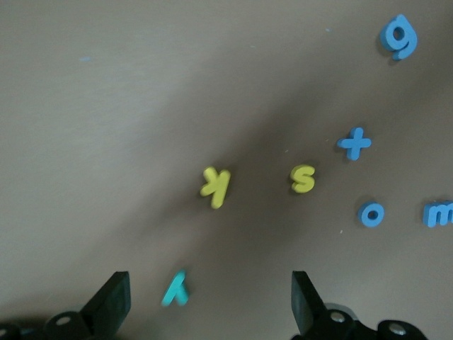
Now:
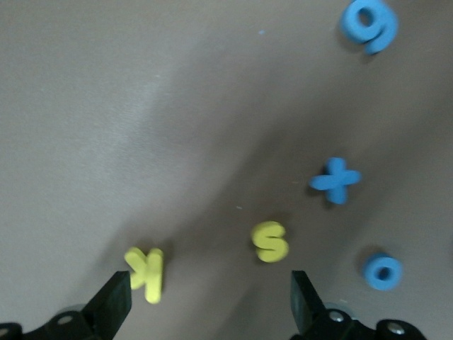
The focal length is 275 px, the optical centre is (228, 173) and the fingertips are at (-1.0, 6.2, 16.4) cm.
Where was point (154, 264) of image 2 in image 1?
[223, 179]
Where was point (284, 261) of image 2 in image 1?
[309, 194]
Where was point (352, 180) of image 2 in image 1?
[366, 145]
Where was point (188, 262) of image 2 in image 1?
[244, 183]
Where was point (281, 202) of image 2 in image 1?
[315, 152]
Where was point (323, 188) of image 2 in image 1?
[345, 147]
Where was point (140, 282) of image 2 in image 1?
[212, 191]
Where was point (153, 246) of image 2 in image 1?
[223, 168]
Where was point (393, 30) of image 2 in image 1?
[414, 46]
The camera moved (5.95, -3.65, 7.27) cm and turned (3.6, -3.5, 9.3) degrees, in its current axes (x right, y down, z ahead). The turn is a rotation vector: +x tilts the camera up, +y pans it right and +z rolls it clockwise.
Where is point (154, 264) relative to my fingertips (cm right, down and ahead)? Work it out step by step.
Match in image 1: (223, 179)
Lens distortion: small
With the camera's turn undone = (223, 179) rotated by (-3.6, 3.5, -9.3) degrees = (242, 196)
Shift in x = 242 - 154 = 88 px
Pixels from centre = 242 - 228 = 14 px
Depth = (focal length * move right - pixels from centre * move ahead) / shift = (275 * 5.95 - 14 * 7.27) / 88 = (1636.25 - 101.78) / 88 = 1534.47 / 88 = 17.4 cm
Right of the camera = (x - centre x) * depth / focal length = (154 - 228) * 17.4 / 275 = -4.7 cm
Down from the camera = (y - centre y) * depth / focal length = (264 - 173) * 17.4 / 275 = 5.8 cm
From the fingertips = (right, down, depth) - fingertips = (-4.7, 5.8, 17.4) - (-1.0, 6.2, 16.4) = (-3.7, -0.4, 1.0) cm
Between the fingers? maybe
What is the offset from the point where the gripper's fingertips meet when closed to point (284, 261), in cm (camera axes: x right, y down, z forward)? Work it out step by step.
Match in image 1: (309, 194)
Lens distortion: small
With the camera's turn undone = (309, 194) rotated by (-3.6, 3.5, -9.3) degrees = (332, 197)
Shift in y = 197 - 261 = -64 px
Pixels from centre = 197 - 173 = 24 px
Depth = (focal length * move down - pixels from centre * move ahead) / shift = (275 * (-3.65) - 24 * 7.27) / (-64) = (-1003.75 - 174.48) / (-64) = -1178.23 / (-64) = 18.4 cm
Right of the camera = (x - centre x) * depth / focal length = (284 - 228) * 18.4 / 275 = 3.7 cm
Down from the camera = (y - centre y) * depth / focal length = (261 - 173) * 18.4 / 275 = 5.9 cm
From the fingertips = (right, down, depth) - fingertips = (3.7, 5.9, 18.4) - (-1.0, 6.2, 16.4) = (4.7, -0.3, 2.0) cm
Between the fingers? no
